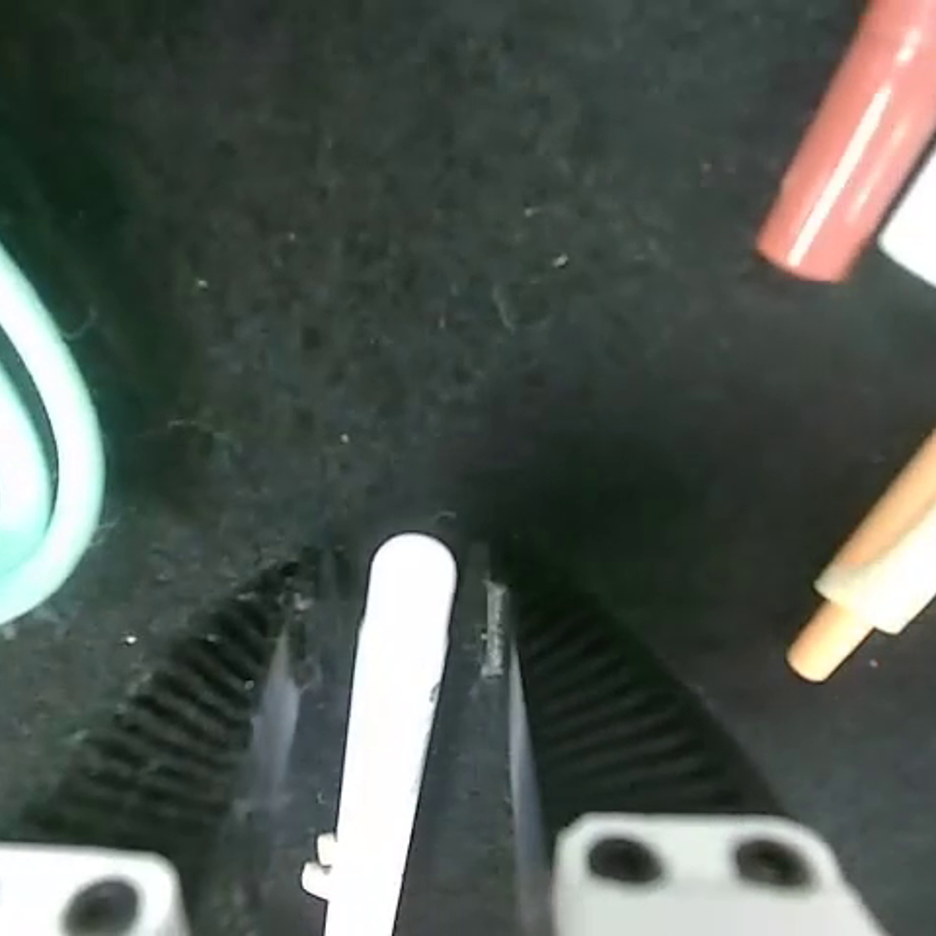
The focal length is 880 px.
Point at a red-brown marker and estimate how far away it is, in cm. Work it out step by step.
Pixel: (868, 147)
Edge pixels: (823, 96), (922, 153)
Apparent span = sqrt((922 - 823)^2 + (153 - 96)^2) = 114 px
Actual span: about 1.0 cm
Distance from the camera = focal length * actual span / apparent span = 880 * 1.0 / 114 = 7.7 cm
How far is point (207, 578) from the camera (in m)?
0.128
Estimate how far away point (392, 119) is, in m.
0.091
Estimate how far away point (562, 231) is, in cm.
9.6
